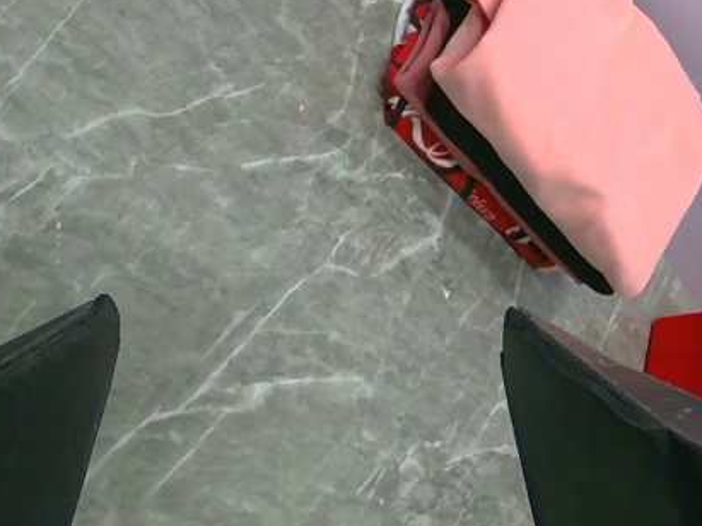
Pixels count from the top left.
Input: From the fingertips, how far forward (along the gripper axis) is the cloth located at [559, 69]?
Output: 296 millimeters
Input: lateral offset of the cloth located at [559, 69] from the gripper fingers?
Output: Right by 154 millimeters
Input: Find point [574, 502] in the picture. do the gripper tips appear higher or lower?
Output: Higher
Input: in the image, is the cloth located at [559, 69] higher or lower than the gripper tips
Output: Higher
